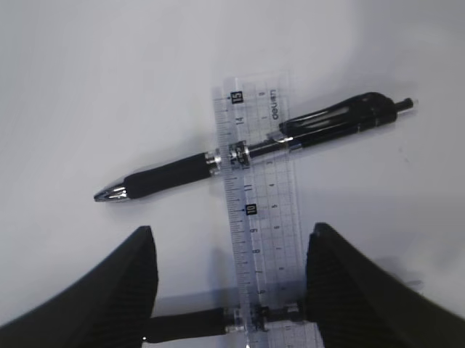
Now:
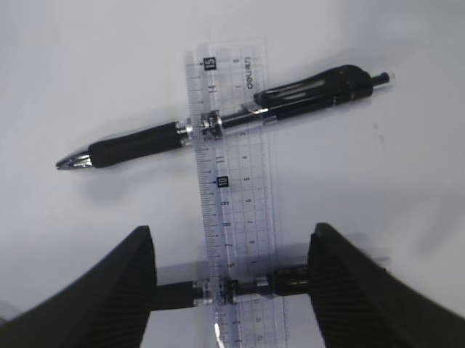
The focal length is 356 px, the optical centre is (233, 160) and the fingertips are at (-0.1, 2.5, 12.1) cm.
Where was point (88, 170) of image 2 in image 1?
[122, 202]
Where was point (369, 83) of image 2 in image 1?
[393, 108]
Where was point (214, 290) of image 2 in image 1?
[245, 317]
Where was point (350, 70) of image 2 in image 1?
[374, 97]
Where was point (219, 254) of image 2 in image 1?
[249, 281]
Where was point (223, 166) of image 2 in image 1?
[251, 194]
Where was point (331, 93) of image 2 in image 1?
[355, 120]
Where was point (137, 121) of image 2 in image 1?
[169, 153]
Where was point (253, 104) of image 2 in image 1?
[279, 133]
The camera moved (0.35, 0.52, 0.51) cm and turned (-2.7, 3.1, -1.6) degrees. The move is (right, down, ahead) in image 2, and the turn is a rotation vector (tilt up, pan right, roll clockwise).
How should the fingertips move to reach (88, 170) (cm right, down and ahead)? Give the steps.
Same point in image 1: (122, 202)
Lens distortion: small
Corrected for the turn = (122, 202) rotated by (2.7, -3.1, 1.6) degrees = (100, 182)
Parallax in x = 100 - 88 = 12 px
Pixels from centre = 100 - 233 = -133 px
Depth = (focal length * move right - pixels from centre * move ahead) / parallax = (356 * 0.35 - (-133) * 0.51) / 12 = (124.6 - (-67.83)) / 12 = 192.43 / 12 = 16.0 cm
Right of the camera = (x - centre x) * depth / focal length = (88 - 233) * 16.0 / 356 = -6.5 cm
Down from the camera = (y - centre y) * depth / focal length = (170 - 160) * 16.0 / 356 = 0.4 cm
From the fingertips = (right, down, depth) - fingertips = (-6.5, 0.4, 16.0) - (-0.1, 2.5, 12.1) = (-6.4, -2.1, 3.9) cm
Between the fingers? no
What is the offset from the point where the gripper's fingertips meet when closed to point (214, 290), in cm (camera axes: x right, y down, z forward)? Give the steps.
Same point in image 1: (245, 317)
Lens distortion: small
Corrected for the turn = (245, 317) rotated by (2.7, -3.1, 1.6) degrees = (222, 297)
Parallax in x = 222 - 214 = 8 px, too small to triangulate
Estimated depth ~ 17.0 cm
Right of the camera = (x - centre x) * depth / focal length = (214 - 233) * 17.0 / 356 = -0.9 cm
Down from the camera = (y - centre y) * depth / focal length = (290 - 160) * 17.0 / 356 = 6.2 cm
From the fingertips = (right, down, depth) - fingertips = (-0.9, 6.2, 17.0) - (-0.1, 2.5, 12.1) = (-0.8, 3.7, 4.9) cm
Between the fingers? no
